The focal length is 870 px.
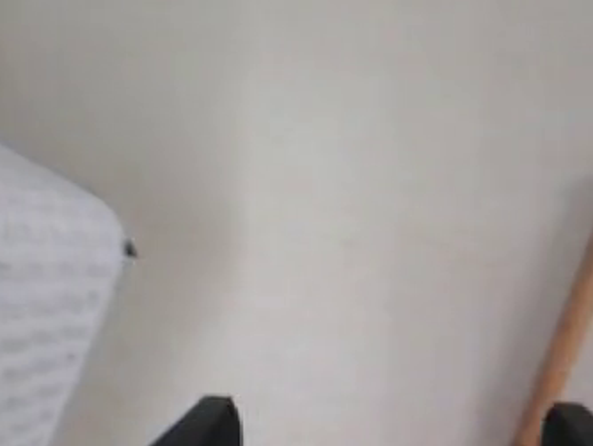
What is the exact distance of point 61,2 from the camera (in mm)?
248

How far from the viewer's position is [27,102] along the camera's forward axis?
0.825 ft

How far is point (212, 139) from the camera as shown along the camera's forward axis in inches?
9.40

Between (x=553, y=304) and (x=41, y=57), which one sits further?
(x=41, y=57)

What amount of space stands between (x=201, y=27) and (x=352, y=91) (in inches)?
1.76

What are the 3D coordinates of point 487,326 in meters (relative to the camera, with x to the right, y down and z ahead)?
(0.049, 0.027, 0.222)

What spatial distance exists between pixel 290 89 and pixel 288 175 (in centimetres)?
2.2

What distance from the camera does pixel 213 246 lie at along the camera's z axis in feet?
0.786

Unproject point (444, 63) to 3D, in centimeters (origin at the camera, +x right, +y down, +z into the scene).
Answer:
(3.8, -4.1, 22.3)

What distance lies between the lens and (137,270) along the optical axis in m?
0.245

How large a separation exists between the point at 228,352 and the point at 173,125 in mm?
63

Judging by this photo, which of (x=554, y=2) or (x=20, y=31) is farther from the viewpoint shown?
(x=20, y=31)

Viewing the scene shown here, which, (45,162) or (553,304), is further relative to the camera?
(45,162)

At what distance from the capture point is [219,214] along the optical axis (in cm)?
23.9

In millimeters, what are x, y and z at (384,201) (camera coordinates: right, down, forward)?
(23, -6, 228)

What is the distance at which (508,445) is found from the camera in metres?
0.221

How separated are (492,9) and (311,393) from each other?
11.0 centimetres

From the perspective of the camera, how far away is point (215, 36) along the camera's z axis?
0.781ft

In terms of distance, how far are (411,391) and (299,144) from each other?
72mm

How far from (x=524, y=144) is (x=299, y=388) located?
0.087 metres

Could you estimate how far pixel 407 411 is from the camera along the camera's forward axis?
0.746 feet
